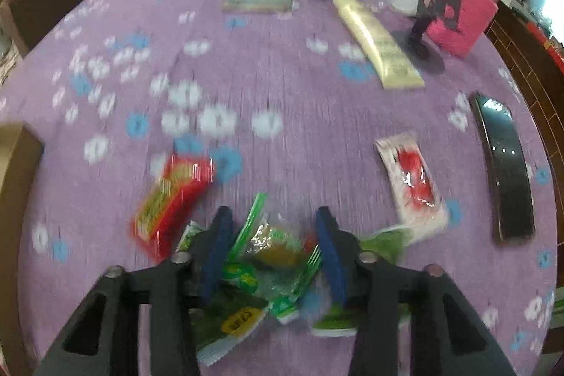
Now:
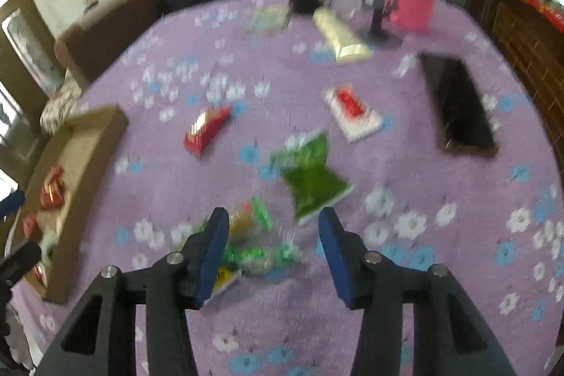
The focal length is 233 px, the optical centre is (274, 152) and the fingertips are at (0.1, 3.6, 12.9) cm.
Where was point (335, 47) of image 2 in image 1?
[377, 58]
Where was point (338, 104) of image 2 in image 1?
[401, 175]
